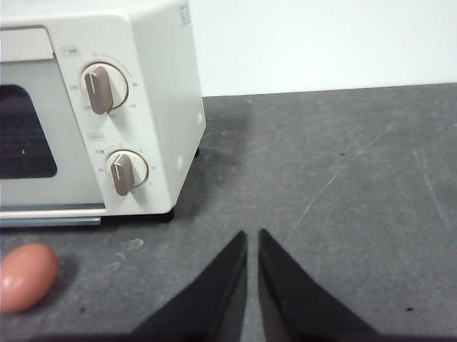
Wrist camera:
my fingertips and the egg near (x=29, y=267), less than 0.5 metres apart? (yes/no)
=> Yes.
